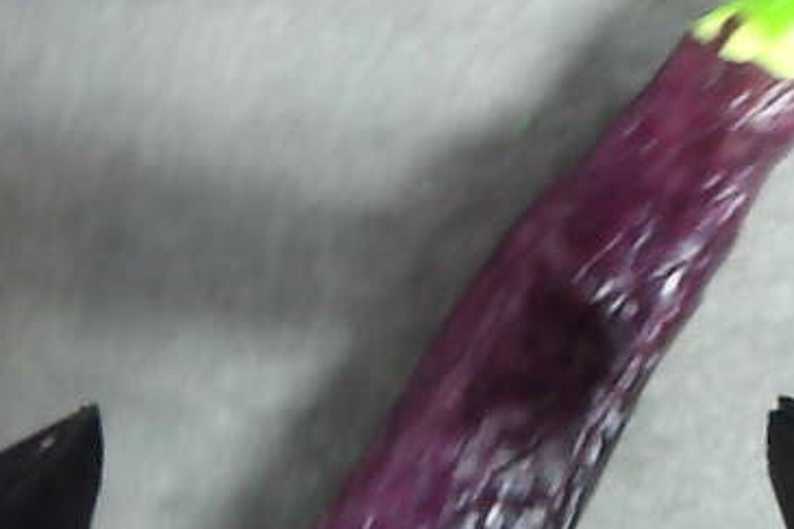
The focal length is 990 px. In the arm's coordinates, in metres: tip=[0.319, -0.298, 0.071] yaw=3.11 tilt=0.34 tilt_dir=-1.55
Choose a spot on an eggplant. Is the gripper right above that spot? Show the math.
Eggplant: at (542, 412)
Spot straight below the gripper: (441, 395)
Gap right in the picture ≈ 0.016 m
Gap up in the picture ≈ -0.002 m
Picture right, in the arm's axes = (cos(yaw), sin(yaw)) = (cos(3.11), sin(3.11)) = (-1.000, 0.032)
Picture up, in the arm's axes = (-sin(yaw), cos(yaw)) = (-0.032, -1.000)
Move = gap right * picture right + gap up * picture up = 0.016 * (-1.000, 0.032) + (-0.002) * (-0.032, -1.000) = (-0.016, 0.003) m
Target = tip + move = (0.319, -0.298) + (-0.016, 0.003) = (0.303, -0.295) m
Distance to move = sqrt((-0.016)^2 + 0.003^2) = 0.016 m
Lined up (within 0.02 m)? 0.016 < 0.02, so yes
